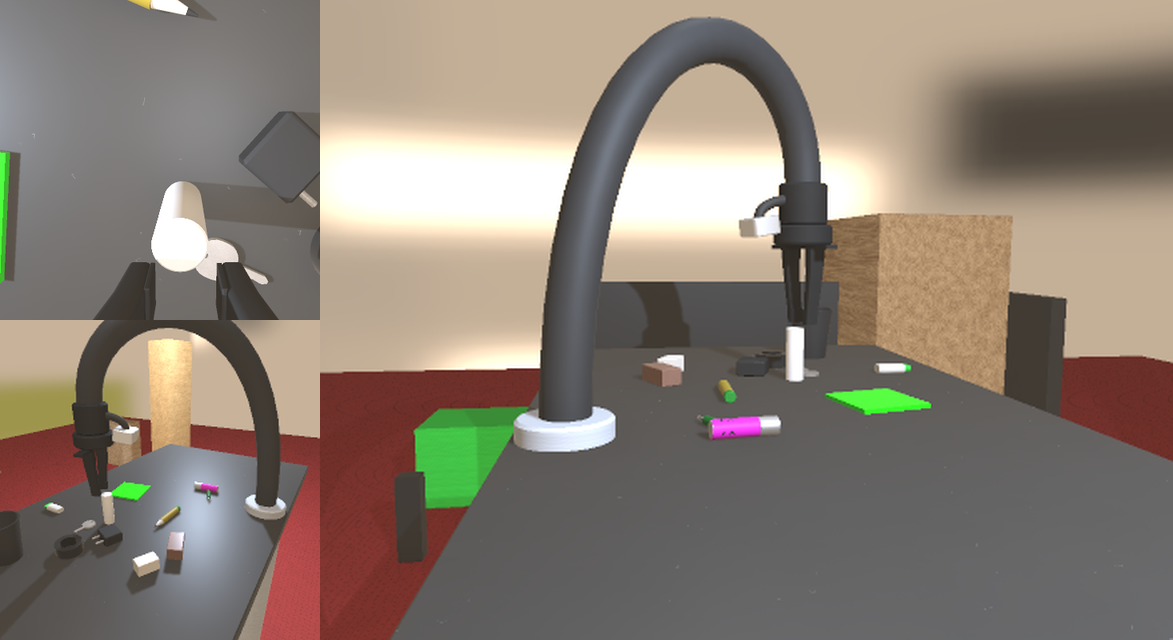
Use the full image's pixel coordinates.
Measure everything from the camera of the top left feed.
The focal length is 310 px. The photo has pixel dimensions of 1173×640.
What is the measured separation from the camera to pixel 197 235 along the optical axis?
0.405ft

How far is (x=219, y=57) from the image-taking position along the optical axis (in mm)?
179

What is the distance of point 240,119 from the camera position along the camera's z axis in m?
0.184

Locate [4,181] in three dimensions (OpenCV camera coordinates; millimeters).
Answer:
(-95, 13, 198)

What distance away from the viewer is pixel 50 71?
0.190 metres

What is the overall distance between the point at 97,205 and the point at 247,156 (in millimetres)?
99

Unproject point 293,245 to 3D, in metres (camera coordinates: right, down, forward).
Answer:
(0.087, 0.056, 0.192)

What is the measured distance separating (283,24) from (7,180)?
0.629 ft

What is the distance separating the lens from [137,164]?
0.193m

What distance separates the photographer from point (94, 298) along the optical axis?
210mm

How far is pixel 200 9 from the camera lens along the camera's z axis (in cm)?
17.6

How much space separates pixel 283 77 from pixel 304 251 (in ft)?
0.366

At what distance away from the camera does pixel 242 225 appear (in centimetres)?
19.3
